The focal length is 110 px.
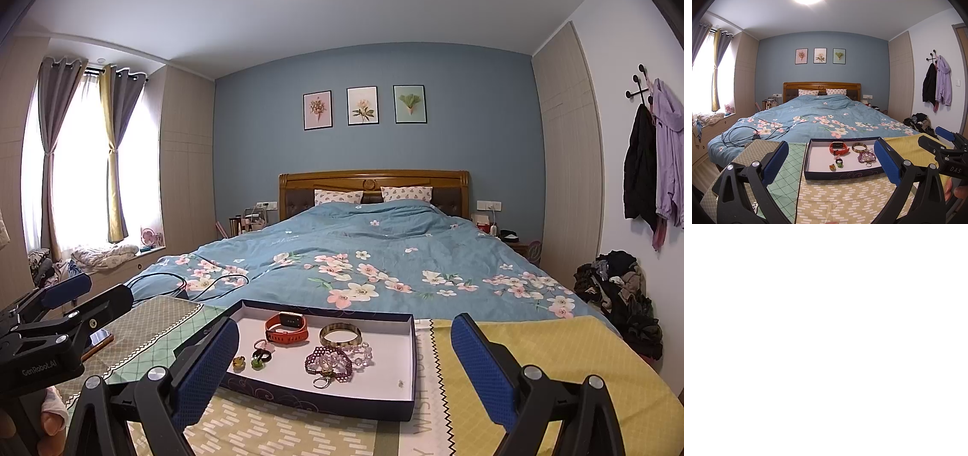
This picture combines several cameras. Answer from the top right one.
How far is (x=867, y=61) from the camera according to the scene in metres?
2.349

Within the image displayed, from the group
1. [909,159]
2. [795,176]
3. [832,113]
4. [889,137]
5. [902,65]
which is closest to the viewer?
[795,176]

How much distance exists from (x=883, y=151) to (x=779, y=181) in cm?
26.0

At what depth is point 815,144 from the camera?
40.4 centimetres

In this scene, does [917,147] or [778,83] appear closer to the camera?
[917,147]

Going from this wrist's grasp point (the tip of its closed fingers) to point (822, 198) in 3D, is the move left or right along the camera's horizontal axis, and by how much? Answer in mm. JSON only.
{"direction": "left", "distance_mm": 20}

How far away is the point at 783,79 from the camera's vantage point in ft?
7.652

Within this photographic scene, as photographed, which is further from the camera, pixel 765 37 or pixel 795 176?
pixel 765 37

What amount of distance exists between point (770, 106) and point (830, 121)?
1.903 m

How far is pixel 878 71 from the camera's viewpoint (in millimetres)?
2419

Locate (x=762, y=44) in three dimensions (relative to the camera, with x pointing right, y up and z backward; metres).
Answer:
(-1.917, 1.866, -2.064)

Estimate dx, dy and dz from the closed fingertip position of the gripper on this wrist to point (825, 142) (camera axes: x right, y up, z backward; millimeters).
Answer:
(-23, -88, -279)

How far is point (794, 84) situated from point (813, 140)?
7.176ft

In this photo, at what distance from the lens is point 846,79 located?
2.425m

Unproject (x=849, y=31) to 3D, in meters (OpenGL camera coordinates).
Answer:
(0.465, 2.018, -2.117)

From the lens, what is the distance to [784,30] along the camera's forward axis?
185.3 centimetres

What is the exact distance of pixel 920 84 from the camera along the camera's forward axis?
1.400 m

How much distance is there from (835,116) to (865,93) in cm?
169.0

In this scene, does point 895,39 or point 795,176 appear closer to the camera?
point 795,176

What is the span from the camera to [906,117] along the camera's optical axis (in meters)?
1.865

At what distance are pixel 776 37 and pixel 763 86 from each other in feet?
4.566

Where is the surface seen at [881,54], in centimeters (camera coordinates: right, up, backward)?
(133.1, 152.4, -231.6)

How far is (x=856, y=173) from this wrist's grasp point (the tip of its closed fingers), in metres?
0.177

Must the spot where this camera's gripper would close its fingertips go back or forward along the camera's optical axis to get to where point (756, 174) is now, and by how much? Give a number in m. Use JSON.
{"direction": "back", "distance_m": 0.082}

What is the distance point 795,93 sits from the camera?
2.295 meters

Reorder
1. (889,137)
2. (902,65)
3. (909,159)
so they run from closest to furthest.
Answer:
1. (909,159)
2. (889,137)
3. (902,65)

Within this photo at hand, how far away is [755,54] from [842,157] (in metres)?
3.186
